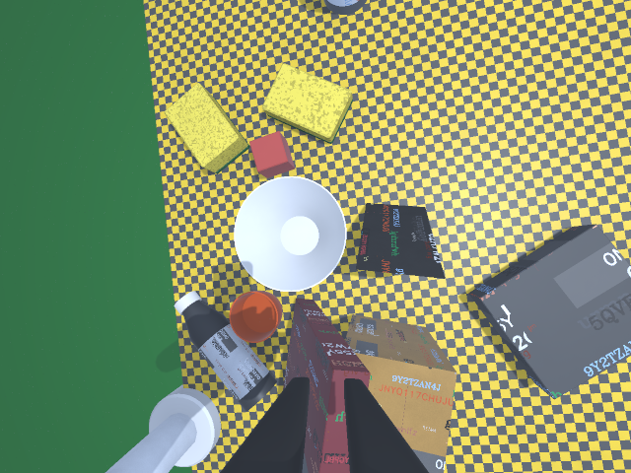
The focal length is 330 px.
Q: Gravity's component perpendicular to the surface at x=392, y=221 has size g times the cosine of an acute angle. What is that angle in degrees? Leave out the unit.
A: 62
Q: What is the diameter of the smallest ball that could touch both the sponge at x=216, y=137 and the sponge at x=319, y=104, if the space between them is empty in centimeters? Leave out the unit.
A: 4.2
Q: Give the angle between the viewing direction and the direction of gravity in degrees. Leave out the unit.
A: 10
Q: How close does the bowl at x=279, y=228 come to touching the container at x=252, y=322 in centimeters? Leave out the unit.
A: 2.5
